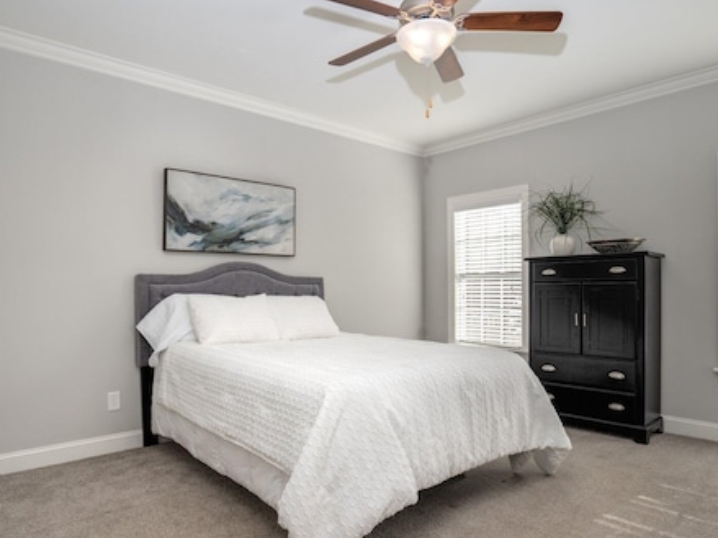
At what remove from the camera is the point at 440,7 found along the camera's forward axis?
216cm

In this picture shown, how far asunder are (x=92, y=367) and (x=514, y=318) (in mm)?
3603

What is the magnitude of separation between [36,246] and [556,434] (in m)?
3.23

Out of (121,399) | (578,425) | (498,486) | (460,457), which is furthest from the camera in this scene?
(578,425)

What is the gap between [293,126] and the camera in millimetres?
4395

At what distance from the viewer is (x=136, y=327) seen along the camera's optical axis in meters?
3.30

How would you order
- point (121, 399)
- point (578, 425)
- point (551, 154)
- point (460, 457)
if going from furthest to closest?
point (551, 154) → point (578, 425) → point (121, 399) → point (460, 457)

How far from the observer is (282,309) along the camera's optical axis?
143 inches

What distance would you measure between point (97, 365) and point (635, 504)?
10.5 feet

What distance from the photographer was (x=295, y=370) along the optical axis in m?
2.24

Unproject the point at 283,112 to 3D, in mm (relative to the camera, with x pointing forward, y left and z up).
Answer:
(4274, 647, 1317)

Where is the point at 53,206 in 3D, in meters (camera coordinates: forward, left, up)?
(3.04, 1.92, 0.39)

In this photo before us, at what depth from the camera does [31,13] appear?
9.01 feet

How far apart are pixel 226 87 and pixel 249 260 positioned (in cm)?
132

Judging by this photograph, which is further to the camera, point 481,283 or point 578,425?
point 481,283

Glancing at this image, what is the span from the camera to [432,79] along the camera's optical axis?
3807 mm

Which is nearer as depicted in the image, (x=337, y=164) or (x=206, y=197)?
(x=206, y=197)

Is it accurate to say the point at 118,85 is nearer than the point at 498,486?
No

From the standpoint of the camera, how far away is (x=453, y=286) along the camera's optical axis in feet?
17.3

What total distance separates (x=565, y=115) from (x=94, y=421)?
173 inches

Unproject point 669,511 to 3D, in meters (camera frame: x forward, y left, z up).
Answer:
(2.44, -1.49, -1.17)

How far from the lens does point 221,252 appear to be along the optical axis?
3.83 meters

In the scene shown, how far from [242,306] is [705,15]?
3254mm
